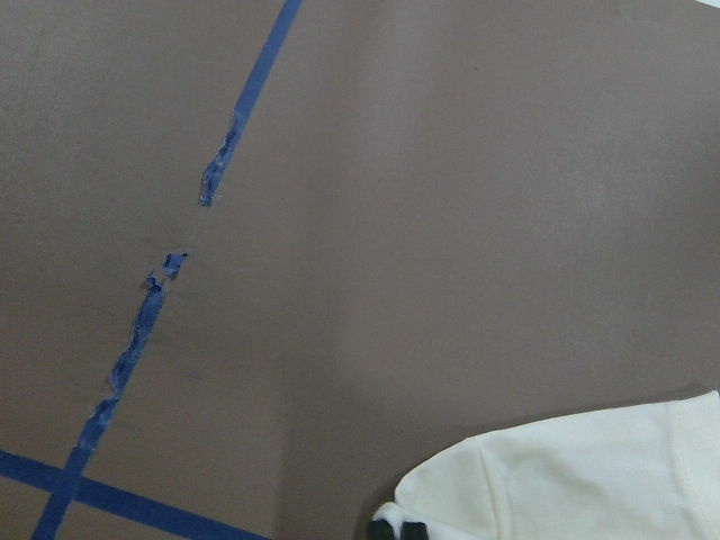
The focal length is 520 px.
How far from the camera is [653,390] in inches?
10.47

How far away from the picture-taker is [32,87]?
28.8 centimetres

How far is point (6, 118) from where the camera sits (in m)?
0.280

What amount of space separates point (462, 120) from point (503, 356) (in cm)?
13.9

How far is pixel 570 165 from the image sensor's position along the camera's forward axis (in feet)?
1.000

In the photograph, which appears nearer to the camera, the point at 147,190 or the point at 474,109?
the point at 147,190

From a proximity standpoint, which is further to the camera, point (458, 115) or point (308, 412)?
point (458, 115)

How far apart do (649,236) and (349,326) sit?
178 mm

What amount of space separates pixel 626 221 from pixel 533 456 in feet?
0.470

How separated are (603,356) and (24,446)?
0.914 feet

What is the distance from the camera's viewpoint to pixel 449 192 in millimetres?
291

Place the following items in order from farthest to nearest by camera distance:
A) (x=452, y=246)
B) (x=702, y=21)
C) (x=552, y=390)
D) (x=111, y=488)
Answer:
(x=702, y=21) → (x=452, y=246) → (x=552, y=390) → (x=111, y=488)

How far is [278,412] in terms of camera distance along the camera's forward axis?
0.245 metres

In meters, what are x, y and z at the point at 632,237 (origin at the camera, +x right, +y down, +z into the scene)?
(0.153, -0.020, 0.293)

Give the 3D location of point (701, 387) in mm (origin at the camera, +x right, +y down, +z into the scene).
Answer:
(176, 59, 269)

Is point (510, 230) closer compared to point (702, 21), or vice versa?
point (510, 230)

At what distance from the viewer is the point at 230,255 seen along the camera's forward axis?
0.877ft

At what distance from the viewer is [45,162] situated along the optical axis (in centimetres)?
27.4

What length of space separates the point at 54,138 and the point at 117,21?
0.274ft

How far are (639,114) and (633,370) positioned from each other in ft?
0.527

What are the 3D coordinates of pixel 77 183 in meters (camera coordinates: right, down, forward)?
(-0.148, -0.046, 0.272)

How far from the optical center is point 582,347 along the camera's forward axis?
0.270m

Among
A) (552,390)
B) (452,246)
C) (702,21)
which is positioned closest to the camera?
(552,390)
